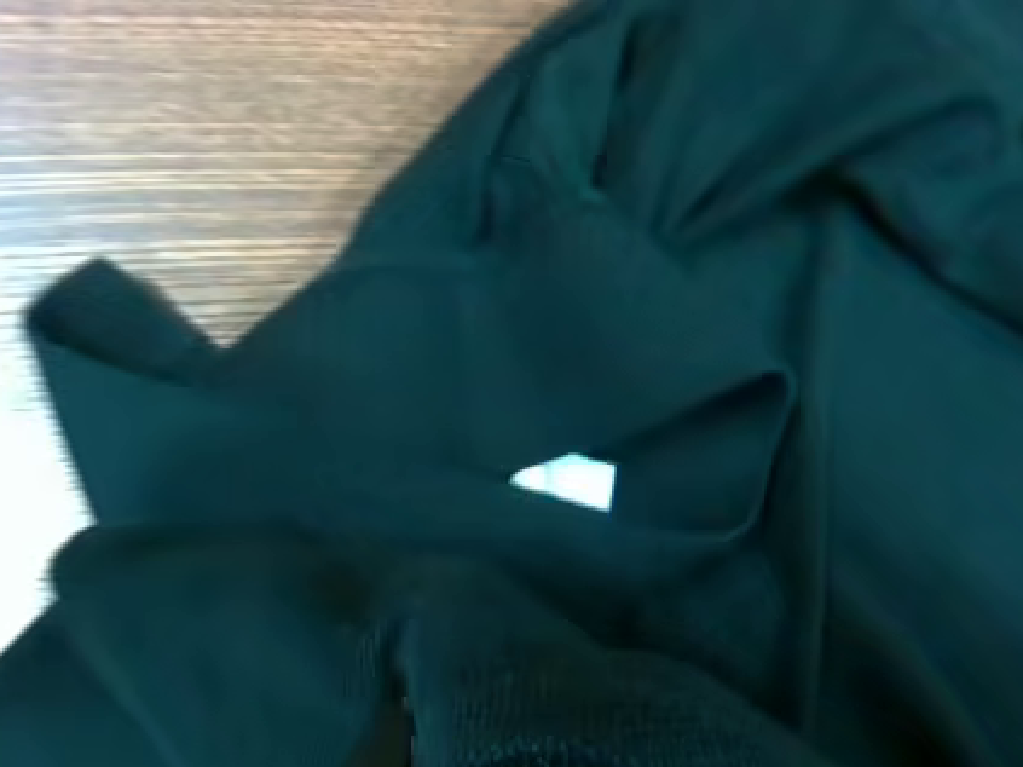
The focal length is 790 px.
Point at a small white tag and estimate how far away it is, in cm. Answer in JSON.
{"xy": [567, 485], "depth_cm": 22.0}
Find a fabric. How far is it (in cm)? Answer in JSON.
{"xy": [695, 364], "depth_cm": 20.8}
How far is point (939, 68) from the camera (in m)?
0.205
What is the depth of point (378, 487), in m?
0.201
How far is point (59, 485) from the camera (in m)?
0.203
